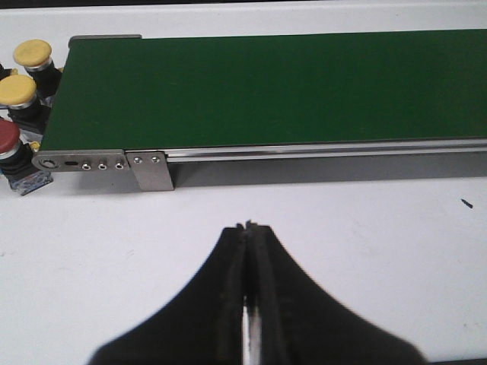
For a 0.015 meters opening, is the yellow button at (33, 52) narrow enough? nope
If you stretched a string from the red button at (9, 129) straight to the yellow button at (33, 52), how long would it be (m)? Reply in plain English. Around 0.102 meters.
